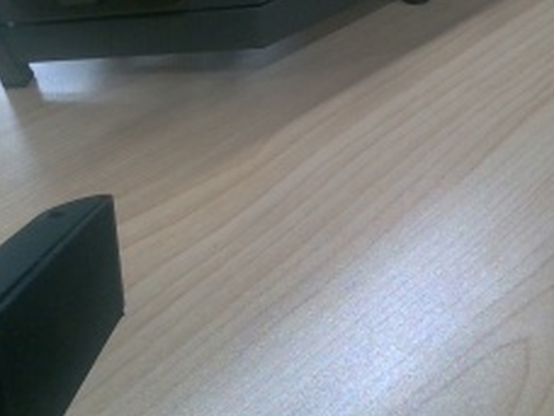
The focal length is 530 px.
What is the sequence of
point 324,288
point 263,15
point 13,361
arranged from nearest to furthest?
point 13,361
point 324,288
point 263,15

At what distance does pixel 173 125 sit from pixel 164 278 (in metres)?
0.083

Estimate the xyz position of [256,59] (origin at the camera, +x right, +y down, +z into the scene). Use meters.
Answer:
(-0.010, -0.074, 0.261)

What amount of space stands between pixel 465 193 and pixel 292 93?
9.2cm

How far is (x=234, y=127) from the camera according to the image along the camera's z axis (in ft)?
0.725

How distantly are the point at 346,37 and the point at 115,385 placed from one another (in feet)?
0.661

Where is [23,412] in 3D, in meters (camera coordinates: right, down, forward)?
(-0.032, 0.026, 0.069)

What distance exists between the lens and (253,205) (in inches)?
7.35

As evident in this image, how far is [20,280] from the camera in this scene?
0.069 m

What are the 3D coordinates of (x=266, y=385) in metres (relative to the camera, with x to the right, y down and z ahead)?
(-0.003, 0.046, 0.139)

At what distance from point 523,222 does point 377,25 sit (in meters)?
0.151

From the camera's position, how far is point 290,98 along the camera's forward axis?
233 millimetres

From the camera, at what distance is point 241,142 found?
213 millimetres

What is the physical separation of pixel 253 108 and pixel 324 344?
0.391ft

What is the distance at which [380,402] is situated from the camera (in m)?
0.133

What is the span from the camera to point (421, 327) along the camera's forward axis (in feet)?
0.482

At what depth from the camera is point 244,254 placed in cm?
17.1

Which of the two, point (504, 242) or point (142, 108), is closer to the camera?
point (504, 242)

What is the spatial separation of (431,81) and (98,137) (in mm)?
148

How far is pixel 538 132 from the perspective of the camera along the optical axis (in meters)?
0.202

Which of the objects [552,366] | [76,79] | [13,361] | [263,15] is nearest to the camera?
[13,361]

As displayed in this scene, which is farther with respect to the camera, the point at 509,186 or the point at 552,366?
the point at 509,186

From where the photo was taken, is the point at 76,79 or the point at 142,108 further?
the point at 76,79
